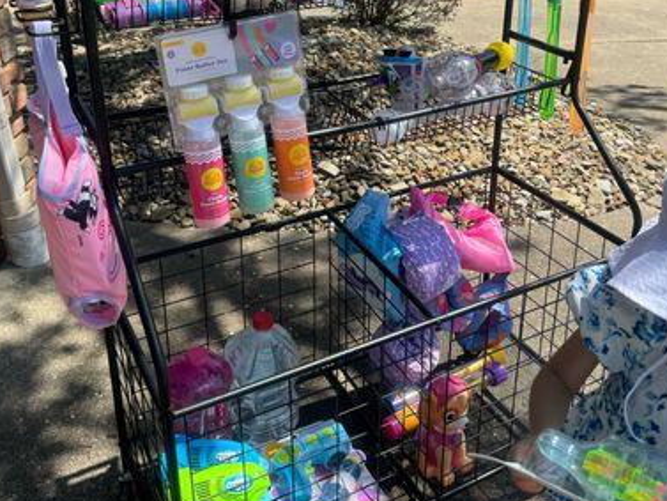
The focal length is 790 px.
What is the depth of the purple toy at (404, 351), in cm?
254.3
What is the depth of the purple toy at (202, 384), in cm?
259.4
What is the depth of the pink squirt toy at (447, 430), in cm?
243.4
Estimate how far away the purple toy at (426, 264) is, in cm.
263.1
